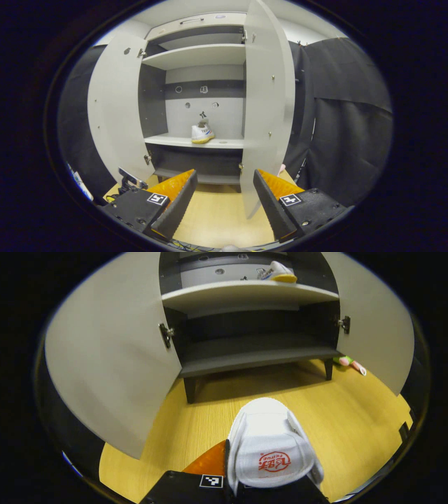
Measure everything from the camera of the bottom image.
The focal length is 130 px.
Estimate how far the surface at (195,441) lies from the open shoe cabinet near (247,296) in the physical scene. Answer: ~17.3 inches
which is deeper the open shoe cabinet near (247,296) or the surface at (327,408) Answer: the open shoe cabinet near (247,296)
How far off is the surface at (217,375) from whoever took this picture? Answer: ~19.2 inches
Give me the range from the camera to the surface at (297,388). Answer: ~13.2 inches
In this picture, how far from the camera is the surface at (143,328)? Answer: ~6.9 inches
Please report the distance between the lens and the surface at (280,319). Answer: ~18.5 inches
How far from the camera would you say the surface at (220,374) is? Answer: ~19.2 inches
